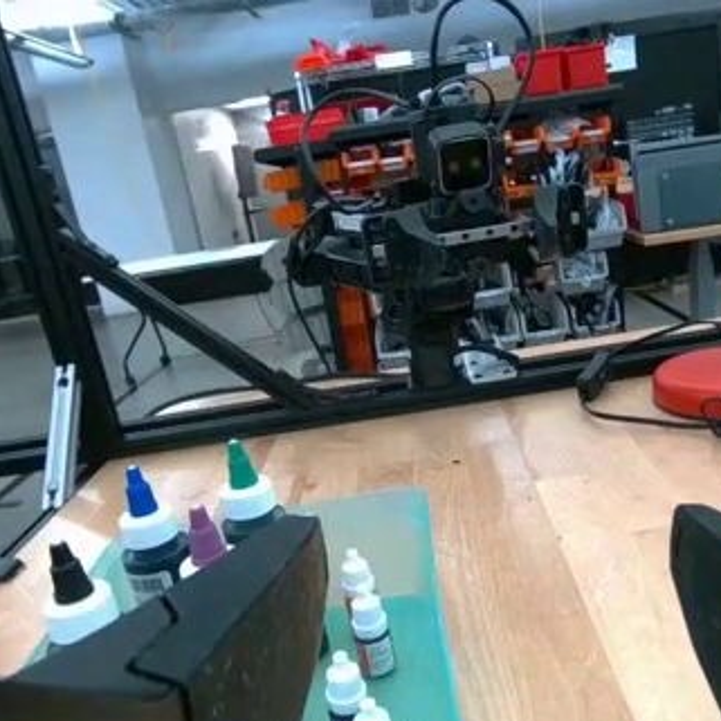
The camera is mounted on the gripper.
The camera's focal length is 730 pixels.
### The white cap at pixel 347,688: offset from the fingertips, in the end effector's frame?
left by 4.8 cm / down by 16.9 cm / forward by 15.6 cm

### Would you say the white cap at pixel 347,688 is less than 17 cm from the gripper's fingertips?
nope

